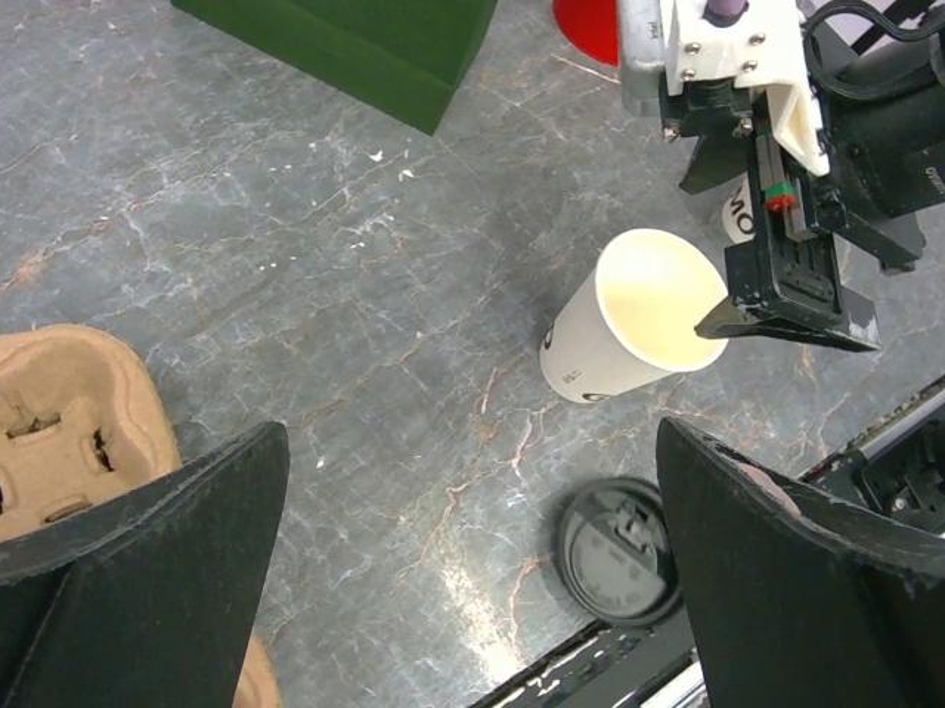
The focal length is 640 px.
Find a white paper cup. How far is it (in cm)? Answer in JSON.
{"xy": [622, 339], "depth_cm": 33.9}
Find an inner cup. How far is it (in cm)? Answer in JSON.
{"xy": [662, 288], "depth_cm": 40.5}
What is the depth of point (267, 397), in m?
0.38
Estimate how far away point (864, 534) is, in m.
0.08
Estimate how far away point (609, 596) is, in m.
0.40
